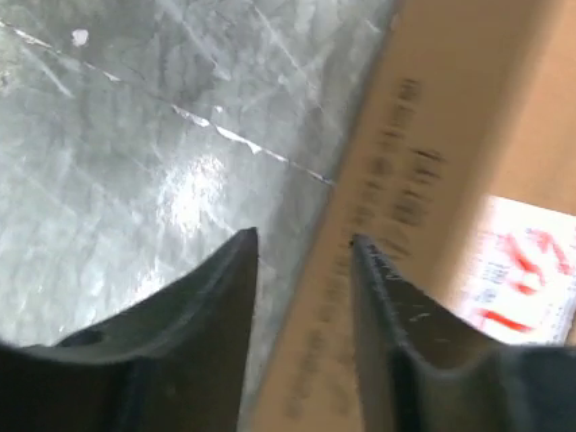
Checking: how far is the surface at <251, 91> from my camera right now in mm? 236 millimeters.
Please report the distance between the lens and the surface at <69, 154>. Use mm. 218 millimeters.
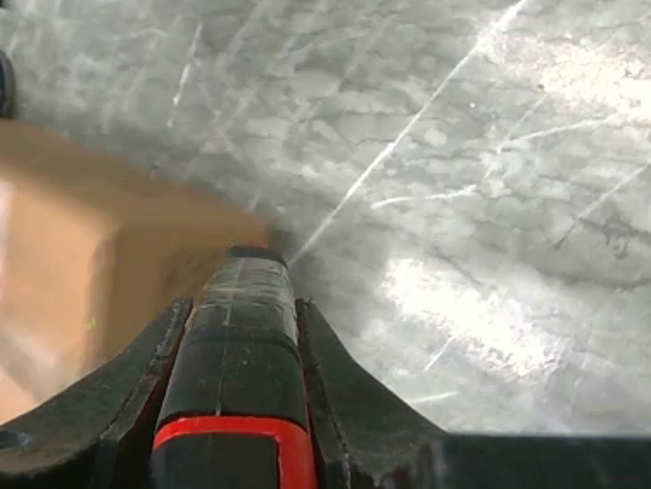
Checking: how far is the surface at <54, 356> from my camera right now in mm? 263 millimeters.
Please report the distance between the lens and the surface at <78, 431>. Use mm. 78 millimeters.
